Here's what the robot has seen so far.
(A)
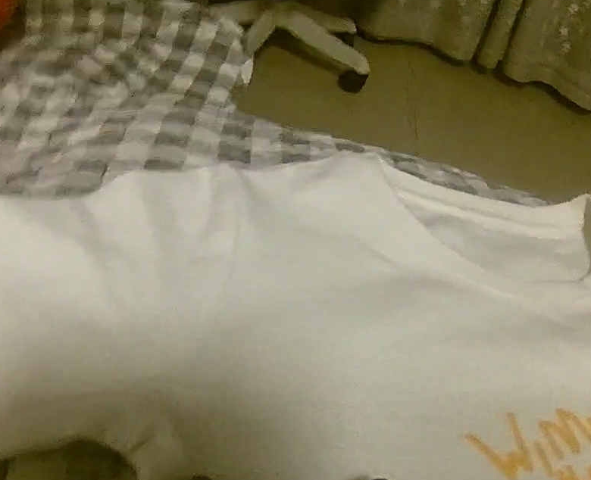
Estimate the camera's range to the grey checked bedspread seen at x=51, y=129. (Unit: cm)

31.0cm from the camera.

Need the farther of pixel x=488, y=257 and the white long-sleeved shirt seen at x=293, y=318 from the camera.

Farther: pixel x=488, y=257

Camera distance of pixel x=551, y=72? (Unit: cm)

Approximately 166.0cm.

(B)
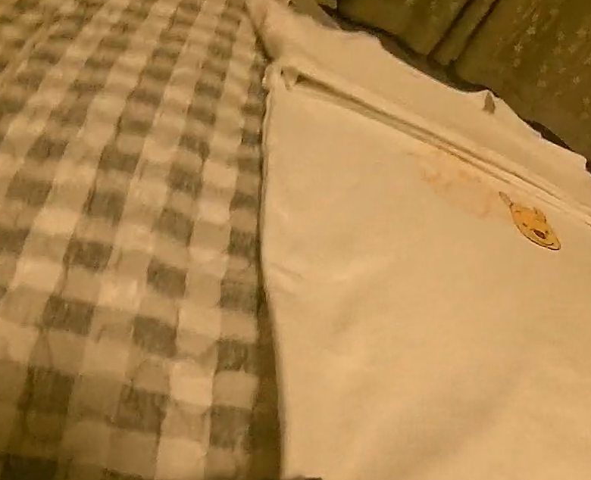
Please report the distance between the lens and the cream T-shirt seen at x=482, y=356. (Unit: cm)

I'd say 27.0cm.

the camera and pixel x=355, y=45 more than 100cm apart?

no

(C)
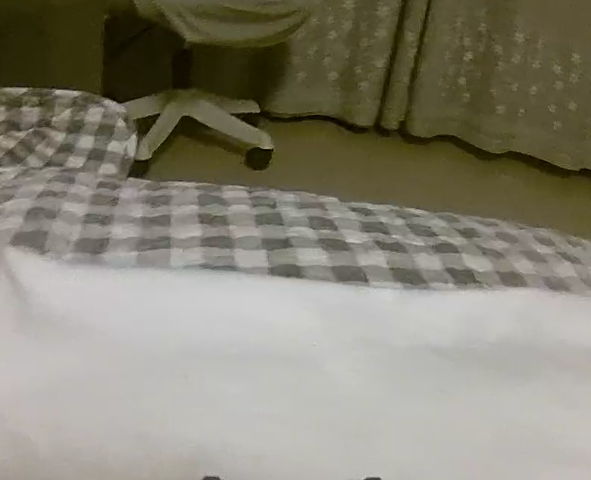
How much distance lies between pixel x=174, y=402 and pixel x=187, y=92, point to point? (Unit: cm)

Somewhere around 139.9cm.

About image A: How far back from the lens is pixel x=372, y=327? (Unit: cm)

Looks like 21.4cm.

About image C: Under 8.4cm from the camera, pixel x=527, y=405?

no

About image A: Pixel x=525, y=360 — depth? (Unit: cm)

The camera is 21.8cm from pixel x=525, y=360.

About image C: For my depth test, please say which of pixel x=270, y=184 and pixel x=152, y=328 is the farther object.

Pixel x=270, y=184, it's more distant.

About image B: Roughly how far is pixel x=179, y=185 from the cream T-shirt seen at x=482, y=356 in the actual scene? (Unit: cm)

Looks like 17.1cm.

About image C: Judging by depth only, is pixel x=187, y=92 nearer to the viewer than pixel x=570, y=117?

yes

